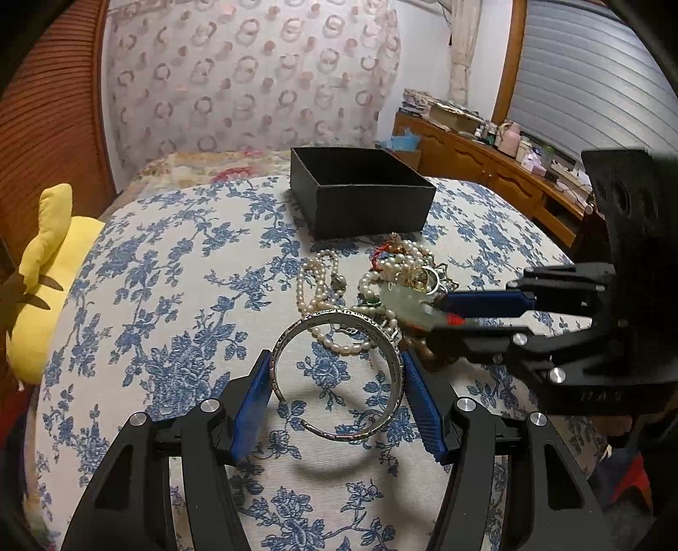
- Estimate how far from the lens pixel 161,195 is. Measure in millimeters. Answer in JSON.
- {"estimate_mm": 290}
- Find the depth of pixel 398,436. Measure in millimeters. Answer in JSON.
- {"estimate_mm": 129}
- Depth estimate for pixel 225,429, please. Measure in millimeters. Answer in JSON.
- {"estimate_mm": 68}
- Find the depth of pixel 293,79. Measure in millimeters. Answer in JSON.
- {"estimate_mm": 1472}
- Which of pixel 348,473 and pixel 471,127 is at the front, depth-wise? Answer in JSON.
- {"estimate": "pixel 348,473"}
- Looking at this photo, what's the depth of pixel 247,82 (millimeters)? Answer in JSON.
- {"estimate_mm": 1377}
